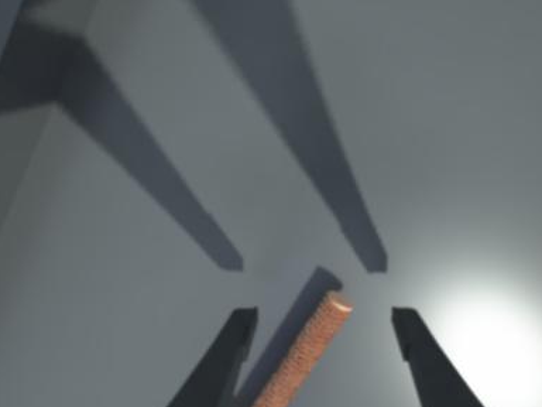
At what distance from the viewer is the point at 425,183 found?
0.386 feet

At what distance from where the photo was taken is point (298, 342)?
12.4 centimetres

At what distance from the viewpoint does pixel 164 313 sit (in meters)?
0.135

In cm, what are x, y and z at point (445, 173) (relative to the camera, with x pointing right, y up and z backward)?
(4.4, 0.7, -11.6)

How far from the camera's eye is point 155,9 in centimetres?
11.7

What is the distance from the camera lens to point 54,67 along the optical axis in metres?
0.116

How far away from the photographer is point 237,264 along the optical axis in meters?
0.129

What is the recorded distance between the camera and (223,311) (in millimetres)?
133

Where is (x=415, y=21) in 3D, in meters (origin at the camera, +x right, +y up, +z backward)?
(0.034, 0.042, -0.110)

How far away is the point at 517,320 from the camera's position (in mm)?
122
